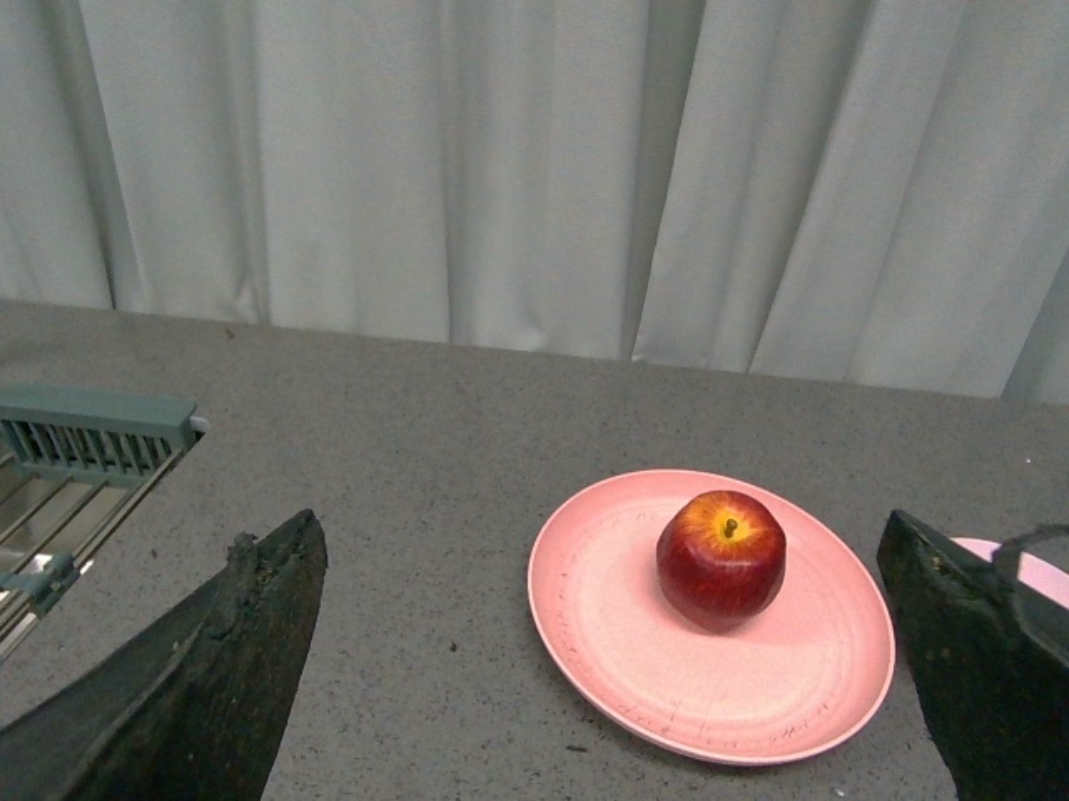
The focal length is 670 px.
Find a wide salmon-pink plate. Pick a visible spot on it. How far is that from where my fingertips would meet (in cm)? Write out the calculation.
Where the fingertips would meet: at (601, 531), depth: about 10.2 cm
Wide salmon-pink plate: at (774, 691), depth: about 39.2 cm
Ahead = object depth - fingertip depth = 39.2 - 10.2 = 29.0 cm
Right of the fingertips: about 13.2 cm
Down from the fingertips: about 14.8 cm
Distance = sqrt(ahead^2 + right^2 + down^2) = sqrt(29.0^2 + 13.2^2 + 14.8^2) = 35.1 cm
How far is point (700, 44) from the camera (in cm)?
54.5
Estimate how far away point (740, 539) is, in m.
0.396
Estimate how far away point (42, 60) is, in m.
0.633
